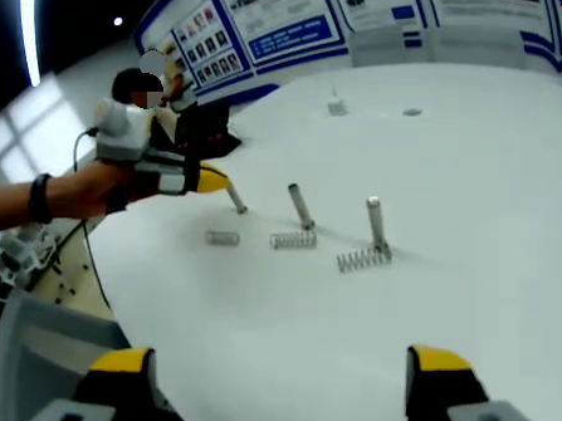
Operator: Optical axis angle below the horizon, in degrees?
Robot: 34 deg
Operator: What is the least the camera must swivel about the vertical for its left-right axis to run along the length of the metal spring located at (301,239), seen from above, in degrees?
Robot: 17 deg
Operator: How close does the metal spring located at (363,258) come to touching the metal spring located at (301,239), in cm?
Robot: 3.8 cm
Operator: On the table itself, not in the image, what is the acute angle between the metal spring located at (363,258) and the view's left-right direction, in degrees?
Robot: 4 deg
